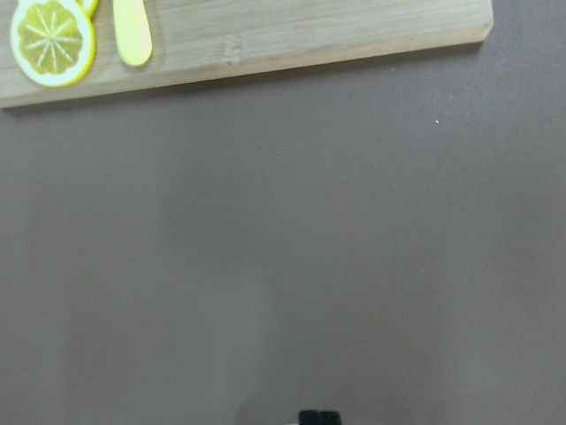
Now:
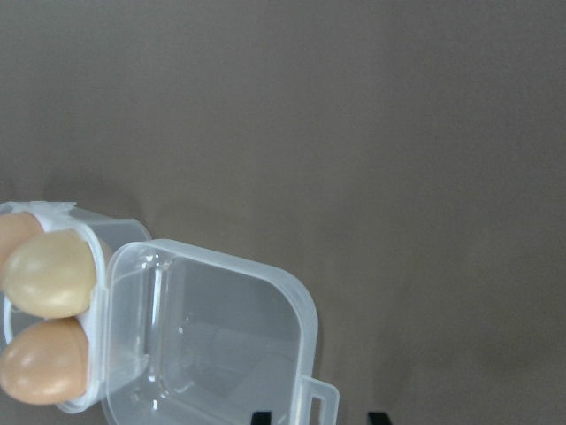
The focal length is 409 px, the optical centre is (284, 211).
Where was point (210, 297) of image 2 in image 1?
out of view
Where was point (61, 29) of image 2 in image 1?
[284, 243]
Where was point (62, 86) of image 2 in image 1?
[283, 299]
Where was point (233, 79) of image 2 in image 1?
[527, 318]
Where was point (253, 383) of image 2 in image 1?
out of view
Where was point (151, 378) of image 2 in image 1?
out of view
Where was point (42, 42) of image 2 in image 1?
[249, 250]
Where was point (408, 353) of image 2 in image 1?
out of view
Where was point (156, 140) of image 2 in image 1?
[429, 365]
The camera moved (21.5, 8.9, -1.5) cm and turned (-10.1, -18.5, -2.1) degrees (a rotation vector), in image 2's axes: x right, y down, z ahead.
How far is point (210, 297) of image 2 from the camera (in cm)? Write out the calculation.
In image 1: out of view, so can't triangulate
Estimated depth ≈ 20.2 cm
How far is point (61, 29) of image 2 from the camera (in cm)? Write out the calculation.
In image 1: (284, 243)
Lens distortion: small
With the camera's turn undone = (284, 243) rotated by (10.1, 18.5, 2.1) degrees = (421, 172)
Shift in x = 421 - 61 = 360 px
Pixels from centre = 421 - 284 = 137 px
Depth = (focal length · move right - pixels from centre · move ahead) / shift = (409 · 21.5 - 137 · (-1.5)) / 360 = (8793.5 - (-205.5)) / 360 = 8999 / 360 = 25.0 cm
